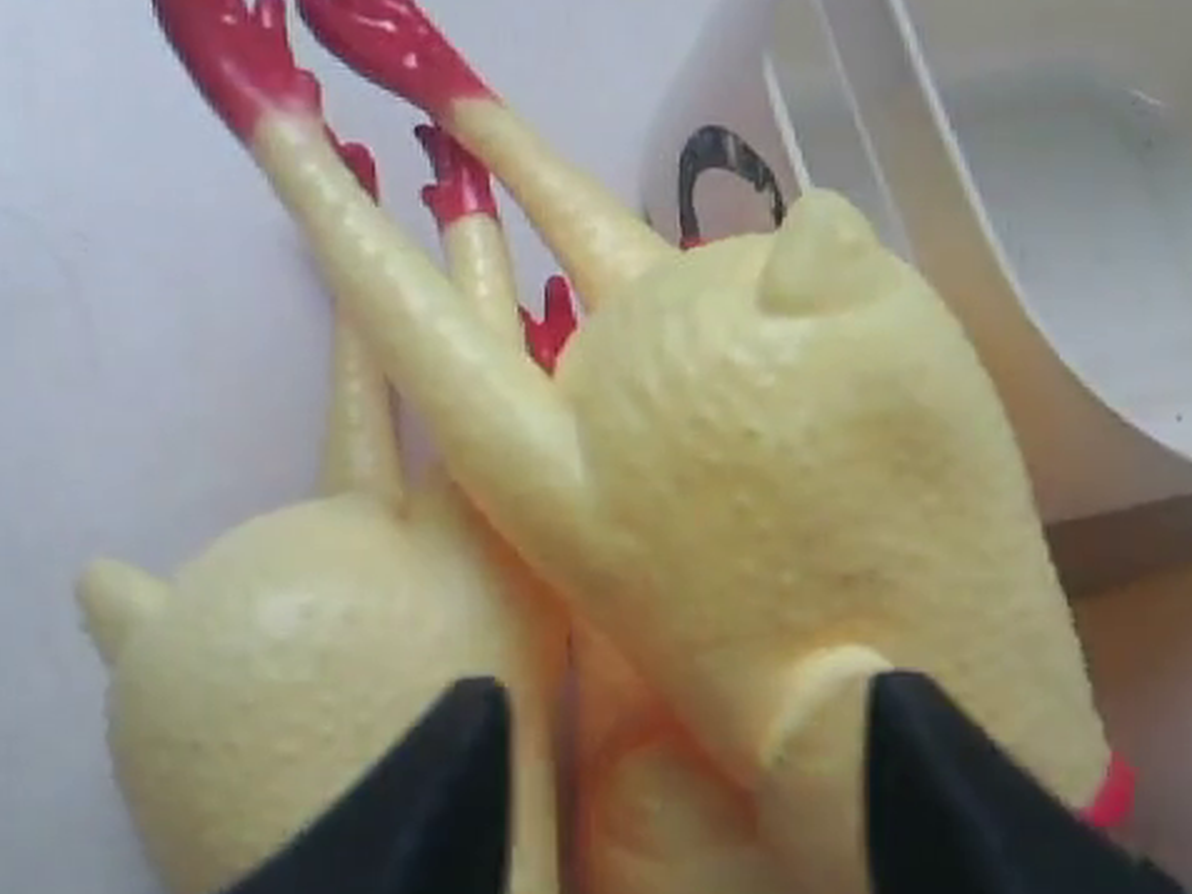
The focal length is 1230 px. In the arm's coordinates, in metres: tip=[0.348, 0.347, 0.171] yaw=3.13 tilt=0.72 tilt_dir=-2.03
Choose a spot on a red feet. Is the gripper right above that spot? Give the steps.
Red feet: pixel (231, 48)
Spot straight below the gripper: (389, 774)
Gap right in the image ~ -0.051 m
Gap up in the image ~ 0.122 m
Image right, in the arm's axes = (cos(yaw), sin(yaw)) = (cos(3.13), sin(3.13)) = (-1.000, 0.012)
Image up, in the arm's axes = (-sin(yaw), cos(yaw)) = (-0.012, -1.000)
Move = gap right * image right + gap up * image up = -0.051 * (-1.000, 0.012) + 0.122 * (-0.012, -1.000) = (0.050, -0.123) m
Goal = tip + move = (0.348, 0.347) + (0.050, -0.123) = (0.398, 0.224) m
Distance to move = sqrt(0.050**2 + (-0.123)**2) = 0.133 m
Lined up (within 0.02 m)? 0.133 >= 0.02, so no
